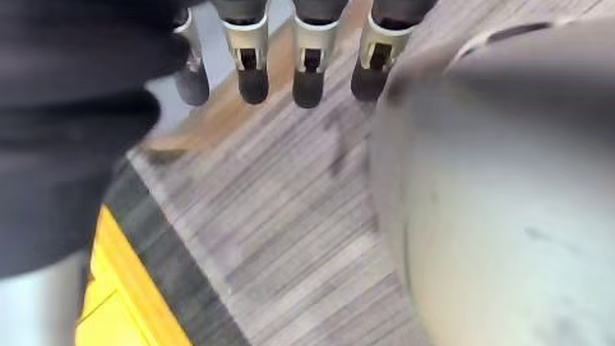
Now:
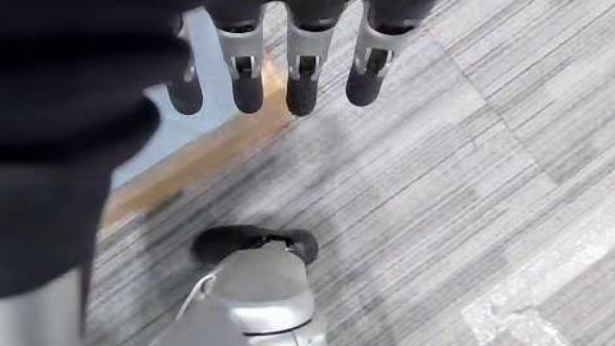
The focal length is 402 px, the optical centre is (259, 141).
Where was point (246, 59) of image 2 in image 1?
on the gripper
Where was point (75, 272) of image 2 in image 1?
on the gripper
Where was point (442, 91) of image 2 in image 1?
out of view
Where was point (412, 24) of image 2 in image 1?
on the gripper
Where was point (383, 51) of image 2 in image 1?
on the gripper
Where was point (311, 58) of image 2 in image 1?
on the gripper
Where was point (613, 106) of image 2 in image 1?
out of view
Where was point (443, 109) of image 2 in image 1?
out of view
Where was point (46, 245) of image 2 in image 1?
on the gripper
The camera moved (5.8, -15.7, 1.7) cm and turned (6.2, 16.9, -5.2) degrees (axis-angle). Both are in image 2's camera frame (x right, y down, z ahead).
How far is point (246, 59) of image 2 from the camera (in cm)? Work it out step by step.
Same point in image 1: it moves with the camera, so can't triangulate
Estimated depth ≈ 16.4 cm
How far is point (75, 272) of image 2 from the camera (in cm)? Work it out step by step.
Same point in image 1: it moves with the camera, so can't triangulate
Estimated depth ≈ 6.8 cm
